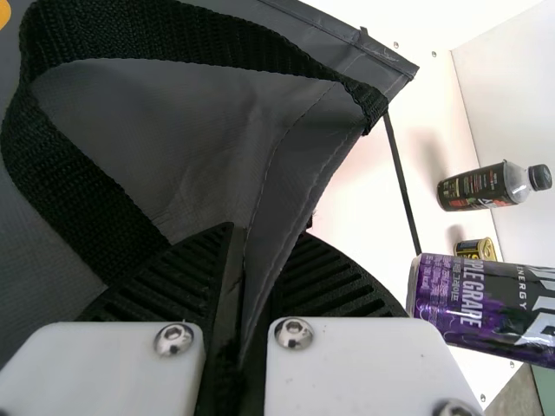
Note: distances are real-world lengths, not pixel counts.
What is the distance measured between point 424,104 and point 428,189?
0.17 meters

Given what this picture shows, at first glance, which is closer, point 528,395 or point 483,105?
point 483,105

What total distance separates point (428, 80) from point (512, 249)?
40.6 centimetres

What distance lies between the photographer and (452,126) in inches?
27.65

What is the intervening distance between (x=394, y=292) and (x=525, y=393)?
101.33 inches

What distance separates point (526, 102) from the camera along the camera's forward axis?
66.2 centimetres

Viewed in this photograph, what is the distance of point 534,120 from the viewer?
655mm

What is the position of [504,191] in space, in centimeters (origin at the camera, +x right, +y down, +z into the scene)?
(36.2, -1.9, 53.4)

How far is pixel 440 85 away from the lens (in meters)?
0.70

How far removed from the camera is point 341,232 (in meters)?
0.47

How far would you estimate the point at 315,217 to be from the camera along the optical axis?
0.45 metres

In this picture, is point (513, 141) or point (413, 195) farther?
point (513, 141)

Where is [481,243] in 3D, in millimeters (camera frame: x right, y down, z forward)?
(372, 75, 611)

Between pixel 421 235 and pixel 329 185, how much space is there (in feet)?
0.71

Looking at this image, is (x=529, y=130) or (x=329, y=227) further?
(x=529, y=130)

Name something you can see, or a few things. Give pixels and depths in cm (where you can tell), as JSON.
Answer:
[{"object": "SPAM tin", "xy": [475, 250], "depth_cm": 61.0}, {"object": "gray fabric", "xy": [295, 173]}]

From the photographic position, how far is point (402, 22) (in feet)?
1.97

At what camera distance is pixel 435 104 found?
679mm
